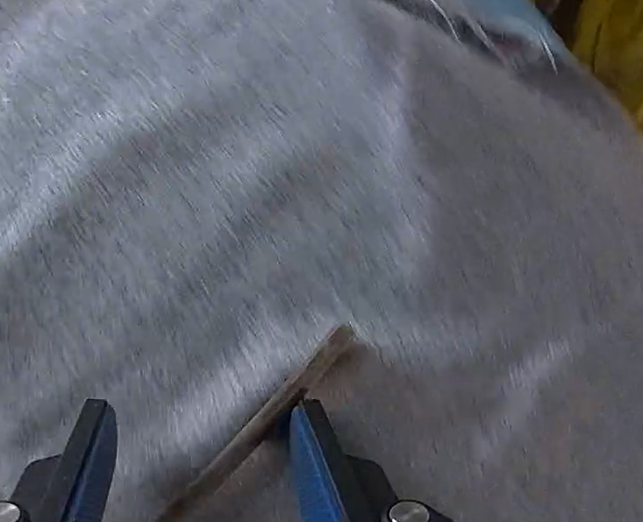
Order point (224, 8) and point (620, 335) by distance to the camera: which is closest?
point (620, 335)
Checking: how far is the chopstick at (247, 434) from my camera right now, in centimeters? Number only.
13.3
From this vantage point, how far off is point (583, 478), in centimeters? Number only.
12.7
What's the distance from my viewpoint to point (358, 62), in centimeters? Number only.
15.6
